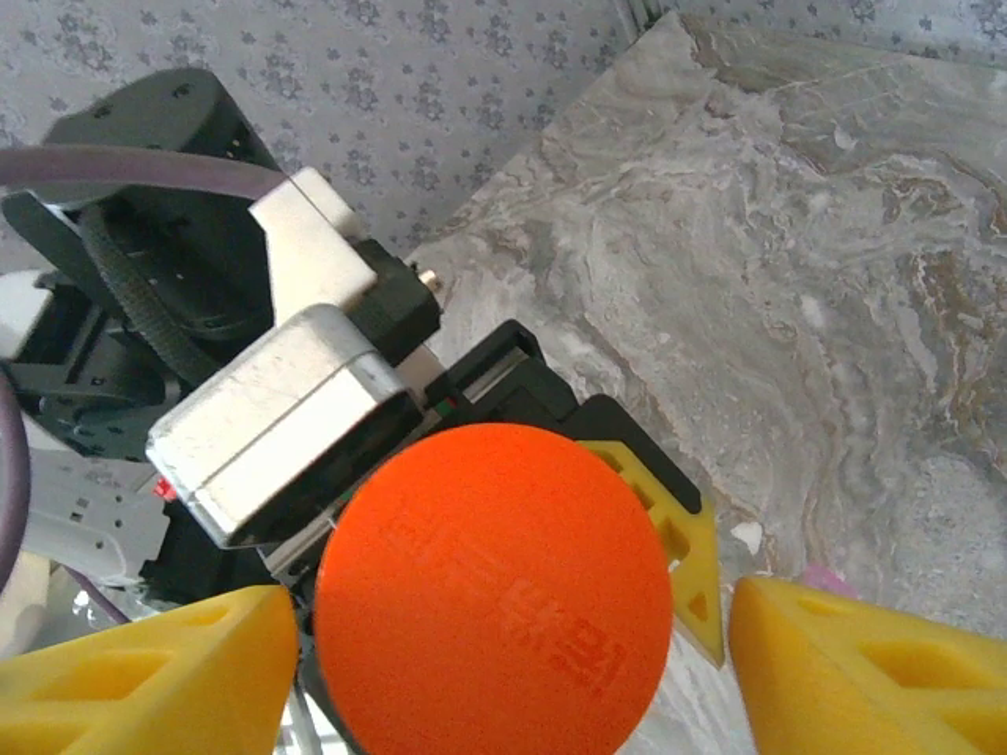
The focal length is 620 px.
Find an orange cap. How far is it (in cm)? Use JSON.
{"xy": [494, 593], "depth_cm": 8.2}
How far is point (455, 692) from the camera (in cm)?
7.9
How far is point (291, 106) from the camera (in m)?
0.67
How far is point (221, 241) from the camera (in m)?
0.17
